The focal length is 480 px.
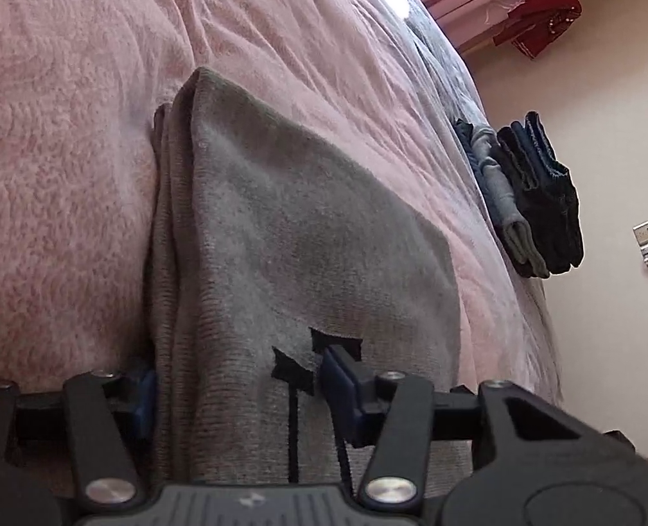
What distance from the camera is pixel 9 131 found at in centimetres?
9.6

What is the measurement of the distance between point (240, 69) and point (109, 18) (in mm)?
132

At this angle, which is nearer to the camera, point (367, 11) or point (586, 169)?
point (367, 11)

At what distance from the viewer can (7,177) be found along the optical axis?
9.3 centimetres

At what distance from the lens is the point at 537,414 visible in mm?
85

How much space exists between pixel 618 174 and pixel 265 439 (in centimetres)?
222.4

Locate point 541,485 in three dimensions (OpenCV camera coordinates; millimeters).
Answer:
(34, 33, 61)

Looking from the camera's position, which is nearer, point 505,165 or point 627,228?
point 505,165

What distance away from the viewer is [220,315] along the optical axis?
0.414 ft

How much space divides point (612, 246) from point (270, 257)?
2088 mm

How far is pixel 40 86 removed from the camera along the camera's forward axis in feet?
0.357

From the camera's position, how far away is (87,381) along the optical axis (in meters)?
0.087

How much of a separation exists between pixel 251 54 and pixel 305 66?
0.095 m

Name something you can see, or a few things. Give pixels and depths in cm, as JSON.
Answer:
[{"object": "folded grey sweater", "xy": [304, 229], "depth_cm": 17.2}, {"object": "dark red garment", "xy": [544, 14], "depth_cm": 192.9}]

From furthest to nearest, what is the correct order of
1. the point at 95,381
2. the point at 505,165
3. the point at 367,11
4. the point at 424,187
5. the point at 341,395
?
the point at 505,165 → the point at 367,11 → the point at 424,187 → the point at 341,395 → the point at 95,381

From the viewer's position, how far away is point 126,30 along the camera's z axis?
6.26 inches

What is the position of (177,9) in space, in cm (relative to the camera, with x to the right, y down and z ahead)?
(-7.6, -13.9, 22.7)

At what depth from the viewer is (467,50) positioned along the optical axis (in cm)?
216.5
